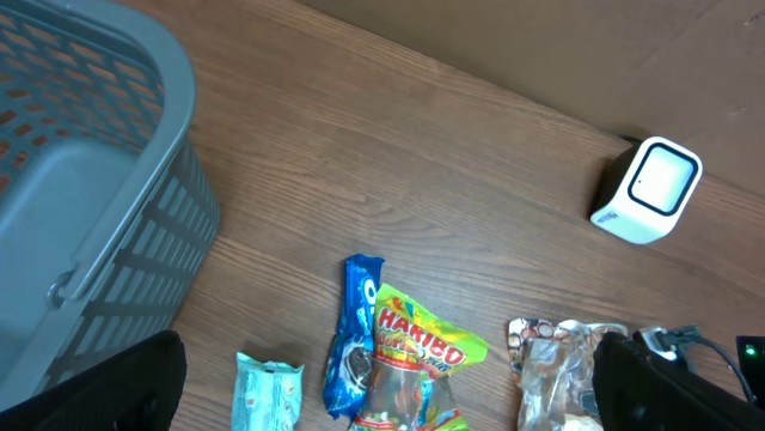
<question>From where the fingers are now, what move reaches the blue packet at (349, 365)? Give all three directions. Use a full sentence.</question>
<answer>To land the fingertips on the blue packet at (349, 365), translate the gripper 40 millimeters left, 273 millimeters down and 251 millimeters forward.</answer>
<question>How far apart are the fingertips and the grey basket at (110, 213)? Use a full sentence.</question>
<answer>The gap between the jaw tips and the grey basket at (110, 213) is about 202 millimeters.</answer>
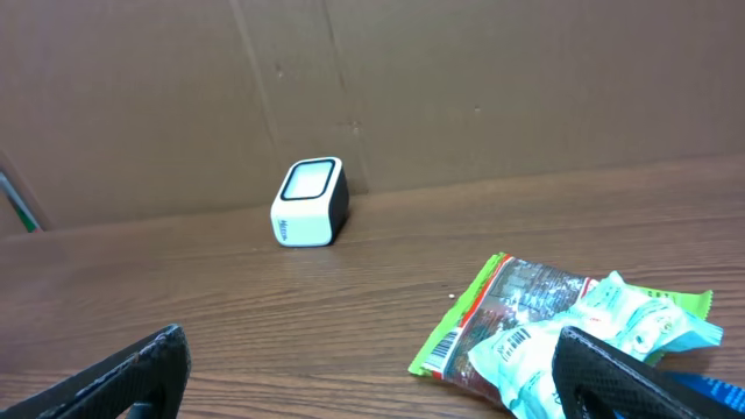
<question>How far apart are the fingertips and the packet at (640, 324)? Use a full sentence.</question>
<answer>The gap between the jaw tips and the packet at (640, 324) is about 211 millimeters.</answer>
